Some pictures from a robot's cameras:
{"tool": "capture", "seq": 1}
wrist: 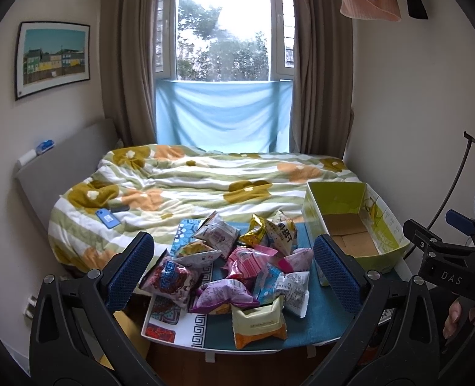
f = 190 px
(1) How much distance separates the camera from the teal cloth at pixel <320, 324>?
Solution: 32.3 centimeters from the camera.
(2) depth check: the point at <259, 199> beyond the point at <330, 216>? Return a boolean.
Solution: True
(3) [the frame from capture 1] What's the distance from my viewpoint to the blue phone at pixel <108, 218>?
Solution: Somewhere near 84.6 centimeters.
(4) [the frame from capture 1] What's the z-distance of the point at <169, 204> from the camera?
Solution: About 102.4 centimeters.
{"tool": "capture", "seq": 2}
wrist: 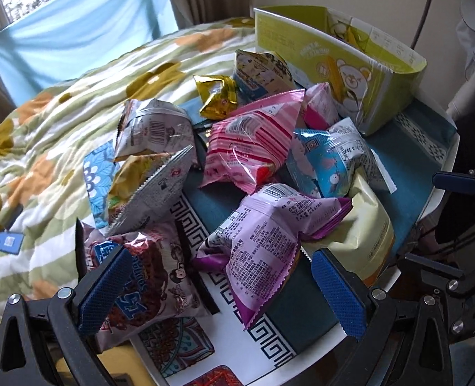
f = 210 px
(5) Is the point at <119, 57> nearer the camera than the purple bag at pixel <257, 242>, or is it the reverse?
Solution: The purple bag at pixel <257, 242> is closer to the camera.
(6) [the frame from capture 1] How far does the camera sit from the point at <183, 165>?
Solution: Around 129.4 centimeters.
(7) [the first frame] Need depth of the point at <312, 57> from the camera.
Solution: Maybe 114.2 centimeters.
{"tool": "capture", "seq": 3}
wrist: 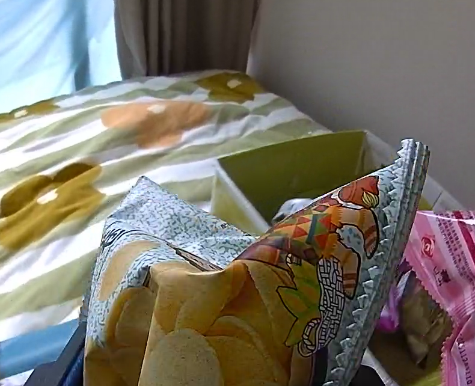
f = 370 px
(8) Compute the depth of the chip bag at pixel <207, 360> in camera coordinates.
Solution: It's 6.9 centimeters away.
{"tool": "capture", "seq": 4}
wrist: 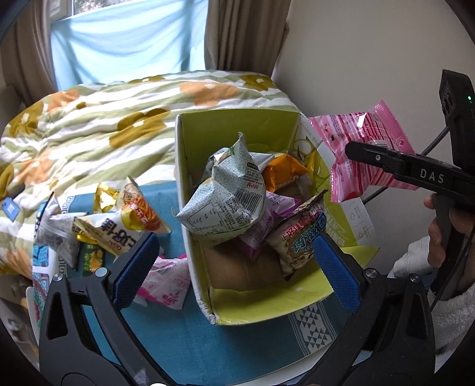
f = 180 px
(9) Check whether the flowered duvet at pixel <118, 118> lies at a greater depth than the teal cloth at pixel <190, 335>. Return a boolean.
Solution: True
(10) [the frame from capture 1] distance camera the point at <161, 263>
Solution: 39.2 centimeters or so.
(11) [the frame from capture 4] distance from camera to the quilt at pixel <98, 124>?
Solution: It's about 65.8 centimeters away.
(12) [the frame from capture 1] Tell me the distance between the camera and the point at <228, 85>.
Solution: It's 144.5 centimeters away.
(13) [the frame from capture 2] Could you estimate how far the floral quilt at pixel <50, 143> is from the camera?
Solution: 60.7 centimeters, roughly.
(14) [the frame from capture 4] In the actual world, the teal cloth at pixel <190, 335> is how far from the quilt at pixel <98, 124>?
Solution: Roughly 90.4 centimeters.
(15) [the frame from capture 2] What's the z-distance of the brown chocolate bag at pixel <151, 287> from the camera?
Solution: Depth: 15.7 centimeters.
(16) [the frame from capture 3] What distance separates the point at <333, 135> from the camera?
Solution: The point at <333, 135> sits about 49.9 centimeters away.
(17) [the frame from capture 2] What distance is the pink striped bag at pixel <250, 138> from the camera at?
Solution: Somewhere near 20.1 centimeters.
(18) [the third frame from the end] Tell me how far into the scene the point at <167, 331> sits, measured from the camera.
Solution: The depth is 18.3 centimeters.
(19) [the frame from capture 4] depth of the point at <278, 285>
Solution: About 26.6 centimeters from the camera.
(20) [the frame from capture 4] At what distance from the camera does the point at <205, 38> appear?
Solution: I'd say 92.5 centimeters.
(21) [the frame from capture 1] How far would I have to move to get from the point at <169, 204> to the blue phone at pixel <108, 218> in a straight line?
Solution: Estimated: 37.2 centimeters.
